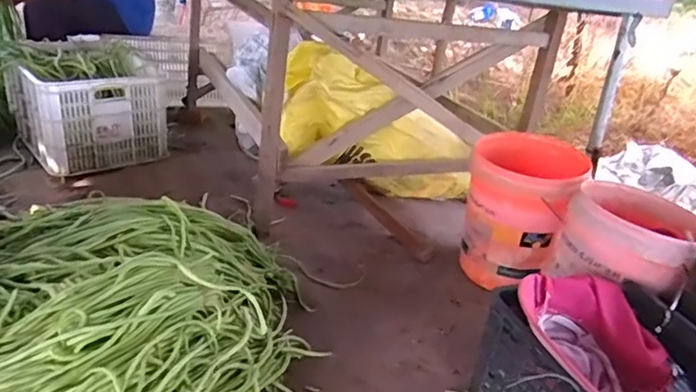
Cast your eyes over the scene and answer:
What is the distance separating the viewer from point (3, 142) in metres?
2.06

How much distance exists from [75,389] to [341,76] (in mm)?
1180

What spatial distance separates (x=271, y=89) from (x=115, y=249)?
63.2 cm

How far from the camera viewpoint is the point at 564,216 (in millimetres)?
1395

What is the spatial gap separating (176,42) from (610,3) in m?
1.81

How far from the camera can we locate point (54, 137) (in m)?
1.75

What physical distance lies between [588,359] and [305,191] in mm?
1230

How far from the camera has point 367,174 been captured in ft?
5.98

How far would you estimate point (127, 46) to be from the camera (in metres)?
2.28

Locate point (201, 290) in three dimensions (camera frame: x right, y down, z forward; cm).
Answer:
(-24.9, 16.2, 92.7)

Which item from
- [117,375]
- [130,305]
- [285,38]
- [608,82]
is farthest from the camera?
[608,82]

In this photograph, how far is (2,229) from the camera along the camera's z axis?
1.09 metres

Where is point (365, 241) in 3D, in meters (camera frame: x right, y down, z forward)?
(0.053, 0.139, 1.675)

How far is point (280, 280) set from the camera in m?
1.38

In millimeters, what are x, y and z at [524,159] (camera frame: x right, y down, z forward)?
(529, -108, 1614)

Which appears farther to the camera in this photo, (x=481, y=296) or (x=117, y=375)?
(x=481, y=296)

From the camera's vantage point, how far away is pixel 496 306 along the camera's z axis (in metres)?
1.02

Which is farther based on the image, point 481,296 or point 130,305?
point 481,296

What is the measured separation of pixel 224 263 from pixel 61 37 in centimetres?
163.2

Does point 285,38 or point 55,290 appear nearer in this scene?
point 55,290

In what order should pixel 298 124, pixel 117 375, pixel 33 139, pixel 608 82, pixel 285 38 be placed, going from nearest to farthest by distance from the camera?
pixel 117 375
pixel 285 38
pixel 298 124
pixel 33 139
pixel 608 82

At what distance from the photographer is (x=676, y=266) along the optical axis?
44.71 inches

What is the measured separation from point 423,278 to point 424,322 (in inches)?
6.35
